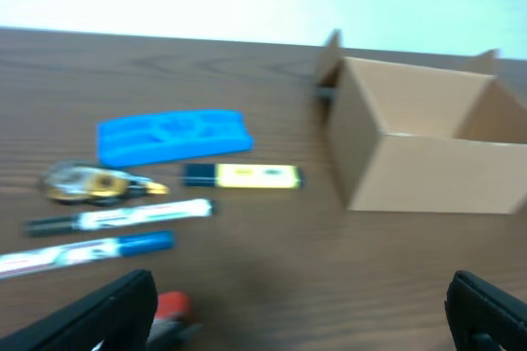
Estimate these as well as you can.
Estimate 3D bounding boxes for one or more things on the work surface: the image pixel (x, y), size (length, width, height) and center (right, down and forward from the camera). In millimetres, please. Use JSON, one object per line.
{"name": "yellow highlighter", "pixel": [194, 175], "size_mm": [114, 20, 16], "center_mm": [-18, 4, 316]}

